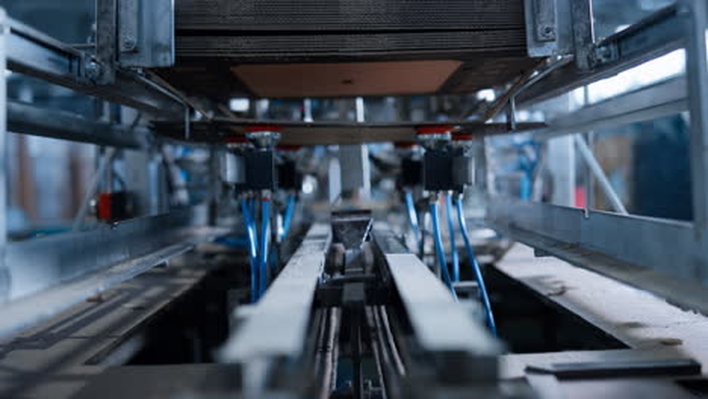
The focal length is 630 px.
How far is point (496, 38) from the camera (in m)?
1.101
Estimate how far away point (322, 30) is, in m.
1.092
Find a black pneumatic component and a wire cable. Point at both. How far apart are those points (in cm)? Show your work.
Black pneumatic component: pixel (439, 171), depth ~ 137.5 cm
Wire cable: pixel (475, 268), depth ~ 133.8 cm
Offset across the image ~ 21.9 cm
Depth offset = 137.5 - 133.8 = 3.7 cm
Total distance = sqrt(offset across the image**2 + depth offset**2) = sqrt(21.9**2 + 3.7**2) = 22.2 cm
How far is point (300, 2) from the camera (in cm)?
108.5
